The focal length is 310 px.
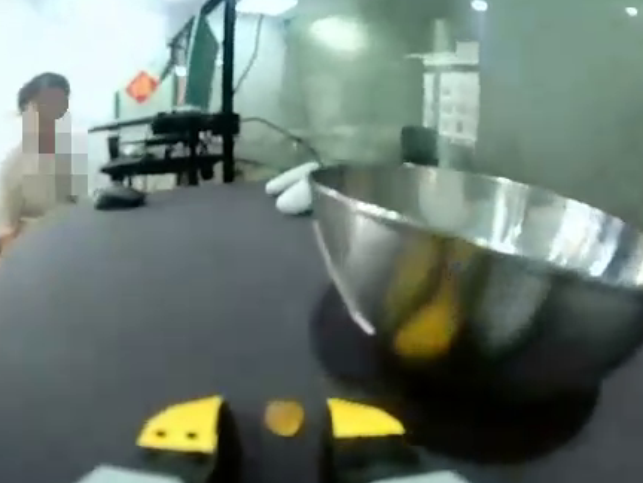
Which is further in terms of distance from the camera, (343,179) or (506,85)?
(506,85)

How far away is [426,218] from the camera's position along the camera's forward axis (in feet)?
0.68

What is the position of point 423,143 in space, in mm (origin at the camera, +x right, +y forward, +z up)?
(214, 602, 199)

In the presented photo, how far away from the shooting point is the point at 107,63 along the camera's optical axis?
253.9 cm

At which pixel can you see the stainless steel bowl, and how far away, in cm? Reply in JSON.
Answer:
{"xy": [499, 269], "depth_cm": 6.0}

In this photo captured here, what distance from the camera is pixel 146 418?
0.330 ft

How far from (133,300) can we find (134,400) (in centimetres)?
9.7

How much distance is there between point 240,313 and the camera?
188mm

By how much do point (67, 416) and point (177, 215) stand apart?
34.0 cm

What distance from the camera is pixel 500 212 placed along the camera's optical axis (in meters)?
0.20

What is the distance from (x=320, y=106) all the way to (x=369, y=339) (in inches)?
32.47

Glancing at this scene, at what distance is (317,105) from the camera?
0.88 meters

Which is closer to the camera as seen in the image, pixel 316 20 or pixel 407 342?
pixel 407 342

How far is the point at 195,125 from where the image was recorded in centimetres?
69.0

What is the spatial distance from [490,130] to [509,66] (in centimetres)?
12.3

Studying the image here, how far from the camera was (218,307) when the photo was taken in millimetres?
191

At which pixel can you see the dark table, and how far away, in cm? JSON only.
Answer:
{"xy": [97, 301], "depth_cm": 17.7}

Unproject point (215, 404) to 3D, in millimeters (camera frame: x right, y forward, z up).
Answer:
(-36, 95, -58)

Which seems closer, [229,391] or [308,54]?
[229,391]
